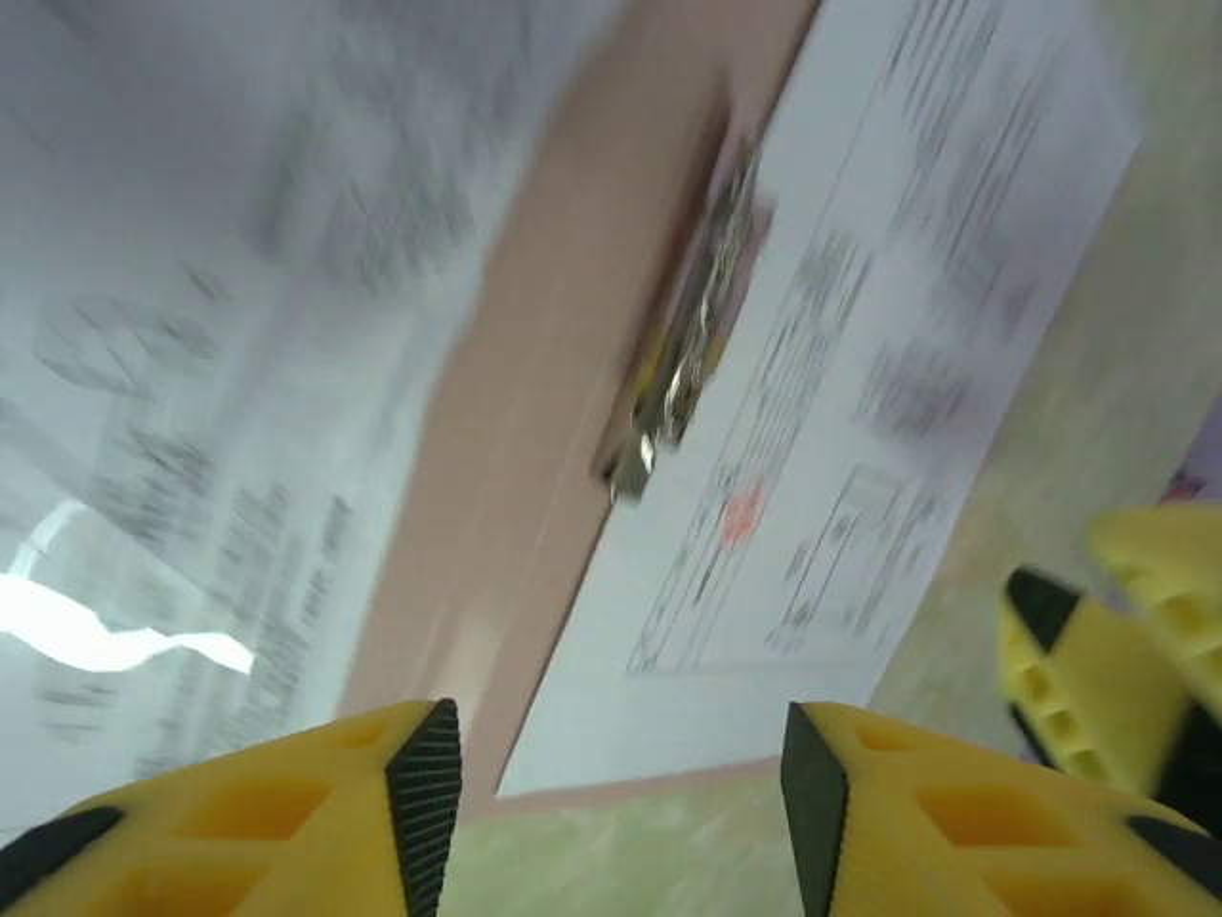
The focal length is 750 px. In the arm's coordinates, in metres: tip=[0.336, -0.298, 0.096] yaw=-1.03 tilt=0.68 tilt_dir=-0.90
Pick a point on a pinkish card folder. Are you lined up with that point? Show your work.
Pinkish card folder: pixel (535, 440)
Going straight down, the gripper lands at: (363, 464)
Offset right in the image ≈ 0.042 m
Offset up in the image ≈ -0.006 m (as if seen from straight overhead; perspective puts the point's pixel above the landing spot)
Image right, in the arm's axes = (cos(yaw), sin(yaw)) = (cos(-1.03), sin(-1.03)) = (0.515, -0.857)
Image up, in the arm's axes = (-sin(yaw), cos(yaw)) = (0.857, 0.515)
Move = offset right × image right + offset up × image up = 0.042 × (0.515, -0.857) + (-0.006) × (0.857, 0.515) = (0.016, -0.039) m
Goal = tip + move = (0.336, -0.298) + (0.016, -0.039) = (0.352, -0.337) m
Length of the move = √(0.016² + (-0.039)²) = 0.042 m
Lined up (within 0.02 m)? 0.042 ≥ 0.02, so no
